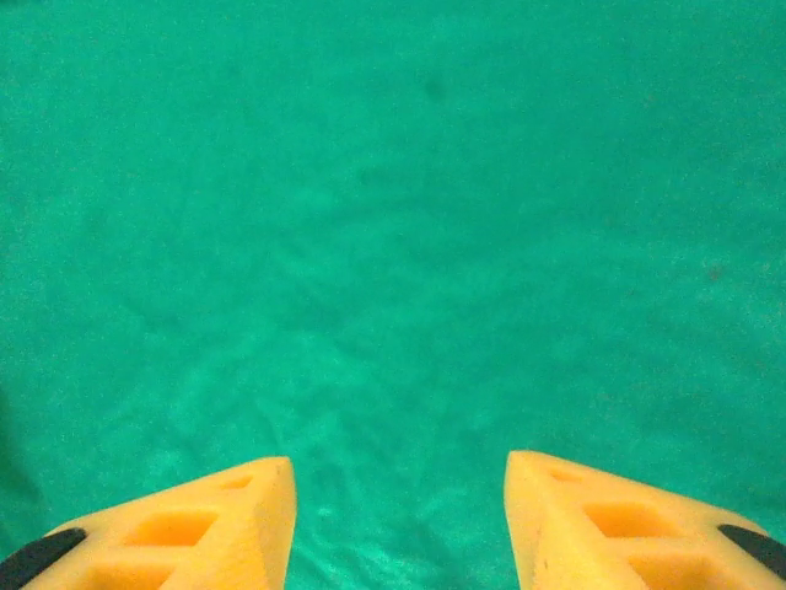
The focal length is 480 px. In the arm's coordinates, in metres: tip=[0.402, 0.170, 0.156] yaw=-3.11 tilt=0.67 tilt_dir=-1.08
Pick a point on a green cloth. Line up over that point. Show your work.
Green cloth: at (388, 245)
Spot straight below the gripper: (497, 412)
Error right in the image ≈ -0.050 m
Error up in the image ≈ 0.083 m
Image right, in the arm's axes = (cos(yaw), sin(yaw)) = (cos(-3.11), sin(-3.11)) = (-1.000, -0.032)
Image up, in the arm's axes = (-sin(yaw), cos(yaw)) = (0.032, -1.000)
Move = error right × image right + error up × image up = -0.050 × (-1.000, -0.032) + 0.083 × (0.032, -1.000) = (0.053, -0.081) m
Goal = tip + move = (0.402, 0.170) + (0.053, -0.081) = (0.455, 0.089) m
Distance to move = √(0.053² + (-0.081)²) = 0.097 m
Lined up before moving (within 0.02 m)? 0.097 ≥ 0.02, so no
